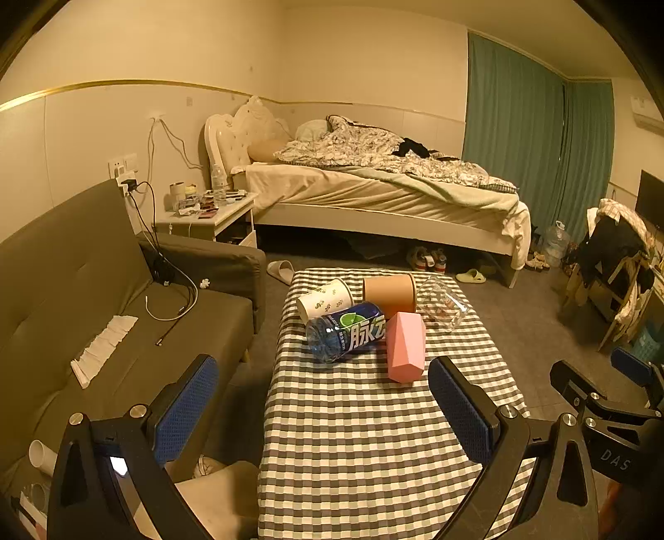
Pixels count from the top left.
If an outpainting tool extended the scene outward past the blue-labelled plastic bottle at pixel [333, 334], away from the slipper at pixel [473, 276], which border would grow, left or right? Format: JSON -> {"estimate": "left"}
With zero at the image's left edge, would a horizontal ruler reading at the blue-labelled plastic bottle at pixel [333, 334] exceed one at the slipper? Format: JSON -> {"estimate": "no"}
